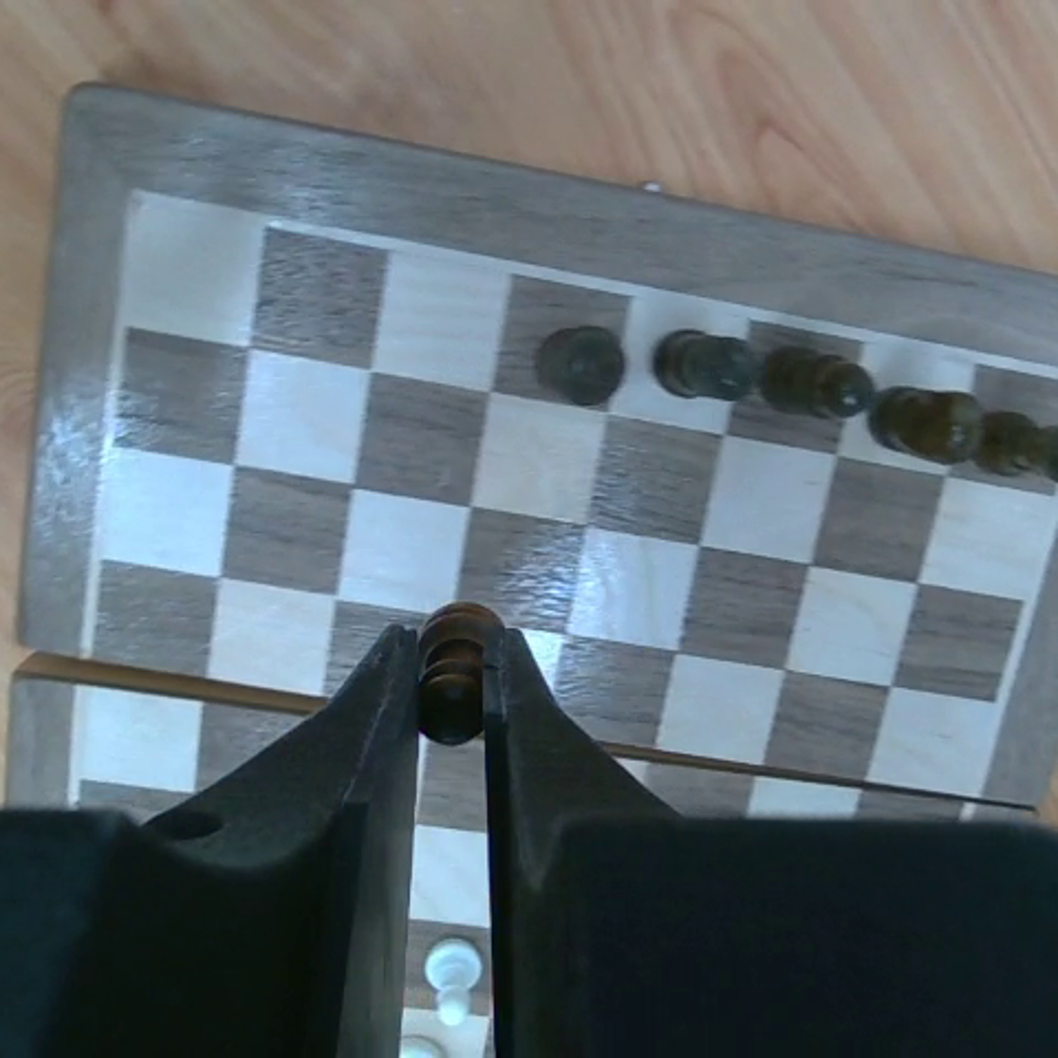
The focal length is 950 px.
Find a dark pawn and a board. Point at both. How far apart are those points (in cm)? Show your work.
Dark pawn: at (576, 358), depth ≈ 22.8 cm
Board: at (779, 589), depth ≈ 25.4 cm
Offset across the image ≈ 8.1 cm
Depth offset = 25.4 − 22.8 = 2.6 cm
Distance = √(offset across the image² + depth offset²) = √(8.1² + 2.6²) = 8.5 cm
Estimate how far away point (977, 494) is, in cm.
25.1
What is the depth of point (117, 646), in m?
0.250
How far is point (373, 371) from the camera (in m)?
0.239
